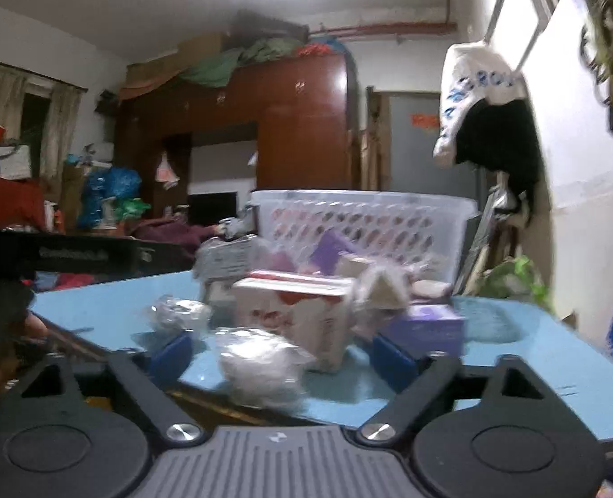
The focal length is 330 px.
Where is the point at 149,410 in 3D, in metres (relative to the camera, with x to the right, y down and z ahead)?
(-0.033, 0.035, 0.059)

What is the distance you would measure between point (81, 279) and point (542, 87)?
1918mm

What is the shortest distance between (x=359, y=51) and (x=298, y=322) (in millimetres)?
3456

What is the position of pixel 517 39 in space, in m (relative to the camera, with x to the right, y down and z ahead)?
(1.020, -0.988, 1.097)

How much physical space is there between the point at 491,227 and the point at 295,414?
1.881 meters

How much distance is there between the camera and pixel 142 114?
3.100 meters

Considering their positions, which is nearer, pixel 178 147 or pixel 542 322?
pixel 542 322

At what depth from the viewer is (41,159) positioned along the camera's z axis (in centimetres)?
268.2

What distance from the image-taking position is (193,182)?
3.505 metres

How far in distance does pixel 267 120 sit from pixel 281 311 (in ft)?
8.991

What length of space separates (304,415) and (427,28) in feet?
11.455

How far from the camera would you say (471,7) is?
1.703m

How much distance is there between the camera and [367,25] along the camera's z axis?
273.8cm

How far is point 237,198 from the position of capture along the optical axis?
316.6 centimetres

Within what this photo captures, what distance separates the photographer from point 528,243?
127.0cm

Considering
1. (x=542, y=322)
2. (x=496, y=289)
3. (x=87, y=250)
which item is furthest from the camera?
(x=496, y=289)

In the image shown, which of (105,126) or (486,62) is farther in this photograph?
(105,126)

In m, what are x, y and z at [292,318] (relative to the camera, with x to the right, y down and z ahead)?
(-0.008, 0.041, 0.192)

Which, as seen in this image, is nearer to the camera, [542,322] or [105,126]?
[542,322]

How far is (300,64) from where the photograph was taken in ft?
8.372

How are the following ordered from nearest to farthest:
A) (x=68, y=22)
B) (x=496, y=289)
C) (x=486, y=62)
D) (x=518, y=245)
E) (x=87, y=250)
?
(x=87, y=250) < (x=496, y=289) < (x=486, y=62) < (x=518, y=245) < (x=68, y=22)

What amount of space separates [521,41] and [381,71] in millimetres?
1989

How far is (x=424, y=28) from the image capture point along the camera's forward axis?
256.8cm
